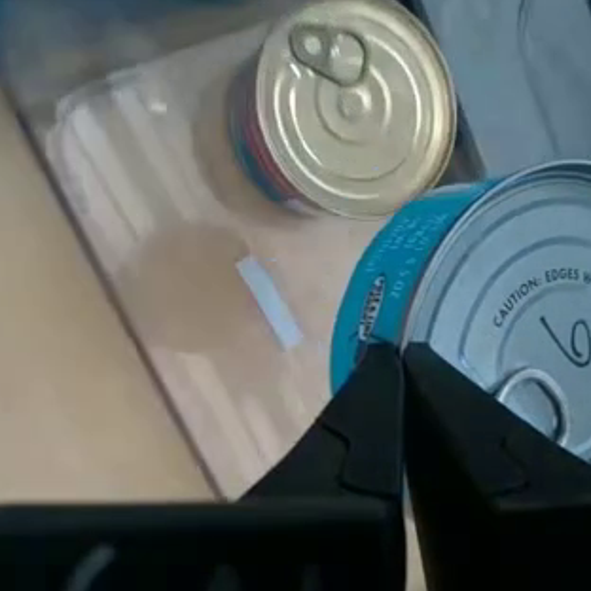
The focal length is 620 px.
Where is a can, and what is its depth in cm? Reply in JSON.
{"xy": [341, 105], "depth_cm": 23.3}
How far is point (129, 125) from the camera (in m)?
0.237
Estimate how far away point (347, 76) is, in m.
0.233
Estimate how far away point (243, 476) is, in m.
0.265
